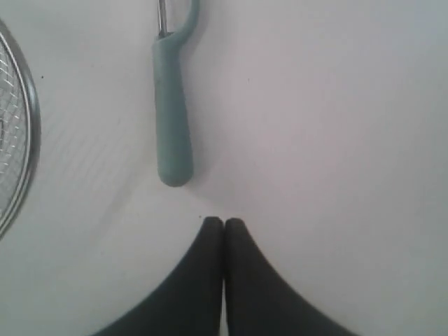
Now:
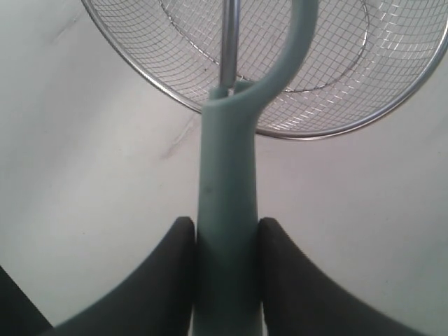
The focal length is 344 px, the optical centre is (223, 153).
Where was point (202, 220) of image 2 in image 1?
moved
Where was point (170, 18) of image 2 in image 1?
out of view
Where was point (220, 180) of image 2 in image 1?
moved
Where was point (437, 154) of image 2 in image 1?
[105, 259]
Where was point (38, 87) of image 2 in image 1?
out of view
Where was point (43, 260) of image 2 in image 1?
out of view
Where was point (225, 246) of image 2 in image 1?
moved
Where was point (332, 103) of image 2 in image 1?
out of view
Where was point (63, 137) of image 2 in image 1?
out of view
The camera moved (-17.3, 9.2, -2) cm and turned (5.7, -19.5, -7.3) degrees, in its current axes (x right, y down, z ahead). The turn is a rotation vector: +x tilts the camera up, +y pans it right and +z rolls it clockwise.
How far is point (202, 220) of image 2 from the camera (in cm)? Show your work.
In image 1: it moved, so can't triangulate
Estimated depth ≈ 10.5 cm
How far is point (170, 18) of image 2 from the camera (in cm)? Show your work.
In image 1: out of view, so can't triangulate
Estimated depth ≈ 32.7 cm
